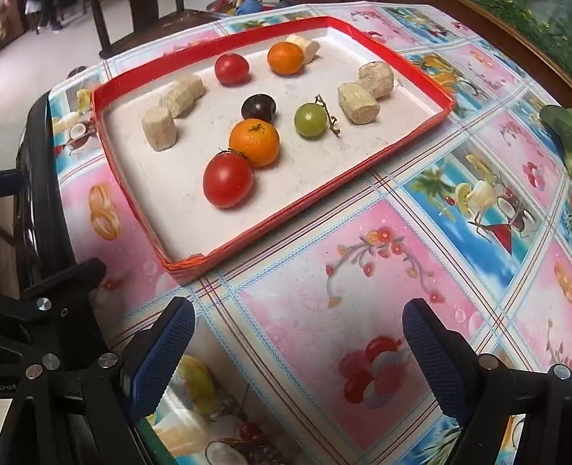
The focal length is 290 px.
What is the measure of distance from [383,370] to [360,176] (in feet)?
0.447

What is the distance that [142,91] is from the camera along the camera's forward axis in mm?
229

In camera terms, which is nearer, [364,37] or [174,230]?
[174,230]

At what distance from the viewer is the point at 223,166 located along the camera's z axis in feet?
0.546

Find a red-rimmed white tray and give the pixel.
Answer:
(150,228)

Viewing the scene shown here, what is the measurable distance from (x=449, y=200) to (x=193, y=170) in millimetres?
198

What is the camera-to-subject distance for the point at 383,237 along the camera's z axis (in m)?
0.189

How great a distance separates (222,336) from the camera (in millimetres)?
151

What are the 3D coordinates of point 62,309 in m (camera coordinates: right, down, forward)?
(-0.094, 0.034, 0.093)

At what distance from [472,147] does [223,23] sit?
0.324 metres

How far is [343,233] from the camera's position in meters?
0.187

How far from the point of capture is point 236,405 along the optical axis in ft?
0.434

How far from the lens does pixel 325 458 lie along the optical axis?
0.399 ft

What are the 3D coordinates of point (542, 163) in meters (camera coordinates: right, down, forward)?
(0.328, -0.084, 0.257)

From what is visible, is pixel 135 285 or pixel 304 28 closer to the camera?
pixel 135 285

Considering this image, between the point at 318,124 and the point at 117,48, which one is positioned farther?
the point at 117,48

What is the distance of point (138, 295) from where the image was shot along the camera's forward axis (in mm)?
154

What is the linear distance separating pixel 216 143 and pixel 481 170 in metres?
0.241
